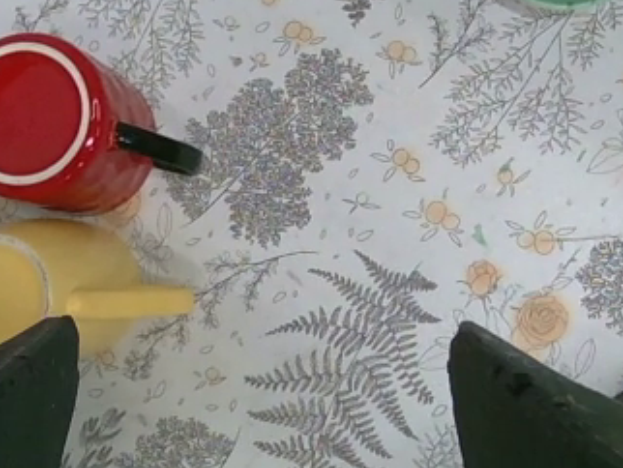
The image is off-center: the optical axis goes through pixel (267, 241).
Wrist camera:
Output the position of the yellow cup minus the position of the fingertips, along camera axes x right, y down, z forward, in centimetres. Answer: (-11.0, -0.5, 19.3)
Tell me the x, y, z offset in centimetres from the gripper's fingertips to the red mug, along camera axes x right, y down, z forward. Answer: (-10.1, -7.3, 21.2)
